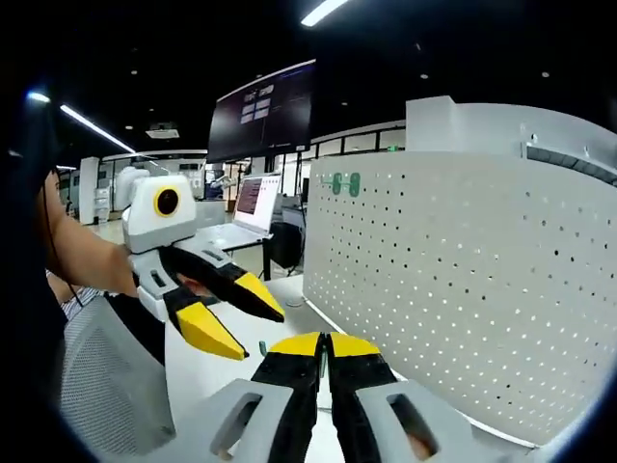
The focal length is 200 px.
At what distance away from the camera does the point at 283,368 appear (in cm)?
6.5

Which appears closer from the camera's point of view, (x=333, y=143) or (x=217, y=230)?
(x=217, y=230)

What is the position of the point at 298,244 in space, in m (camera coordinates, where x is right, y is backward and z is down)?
(-0.302, -2.811, 0.097)

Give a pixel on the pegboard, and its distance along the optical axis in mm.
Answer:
(463, 280), 205 mm

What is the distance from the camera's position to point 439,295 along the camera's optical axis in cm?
23.4

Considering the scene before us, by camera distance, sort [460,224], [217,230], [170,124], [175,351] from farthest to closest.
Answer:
[170,124] → [217,230] → [175,351] → [460,224]

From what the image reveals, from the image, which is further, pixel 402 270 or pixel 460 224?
pixel 402 270

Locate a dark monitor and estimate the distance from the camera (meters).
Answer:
(262, 111), 0.625 meters

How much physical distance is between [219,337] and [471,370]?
12.02 inches

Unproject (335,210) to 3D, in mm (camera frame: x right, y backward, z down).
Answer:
(32, -409, -54)

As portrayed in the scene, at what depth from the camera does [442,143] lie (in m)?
2.168

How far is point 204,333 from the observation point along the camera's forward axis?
0.099m

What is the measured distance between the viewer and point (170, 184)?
136 mm

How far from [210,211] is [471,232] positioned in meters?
4.308

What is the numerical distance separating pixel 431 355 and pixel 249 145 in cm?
81.4

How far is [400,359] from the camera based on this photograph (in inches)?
11.22

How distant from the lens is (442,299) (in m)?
0.229

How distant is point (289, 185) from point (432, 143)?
3.503 meters

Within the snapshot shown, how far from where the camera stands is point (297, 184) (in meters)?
4.689
